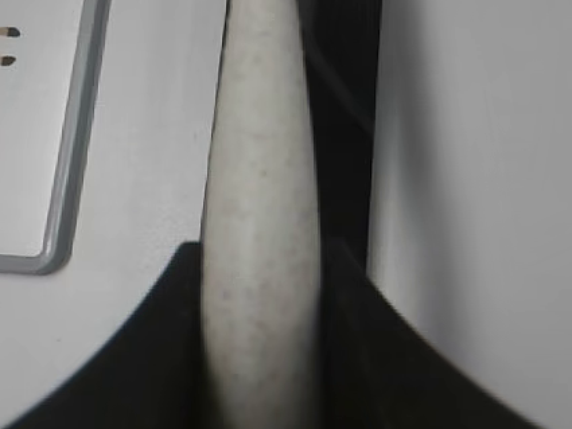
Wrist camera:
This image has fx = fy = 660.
Who's farther from the camera here, the point at [77, 194] or the knife stand @ [341, 86]?

the point at [77, 194]

From the camera's point of view, is the point at [6, 379] more than 23 cm away?

yes

Tell me the distance from the viewpoint to the point at [413, 41]. In centimetres, please.

approx. 32.4 cm

What is the distance between the camera and the point at [102, 202]? In centimetres, please.

approx. 32.5 cm

